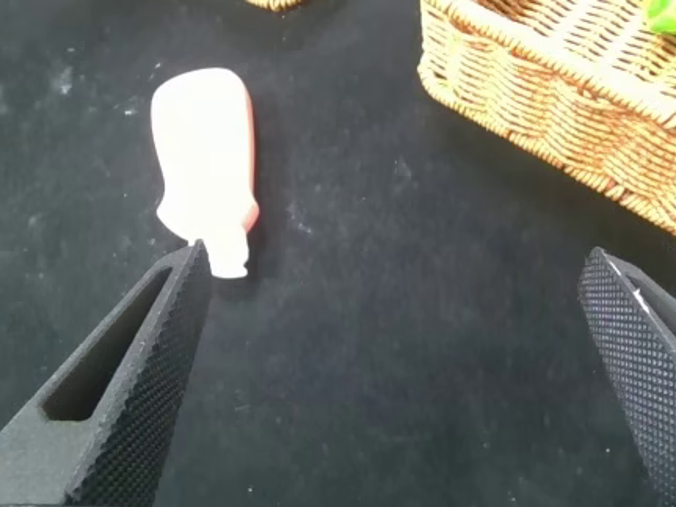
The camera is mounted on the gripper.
Q: How far does the bottle seen at (201, 104) lie from the point of view of this shot? A rough figure will do. Don't use digits.
A: twenty-seven centimetres
Q: For my lab report, what is the width of the bottle seen at (201, 104)? A rough figure will do. Don't use digits.
A: five centimetres
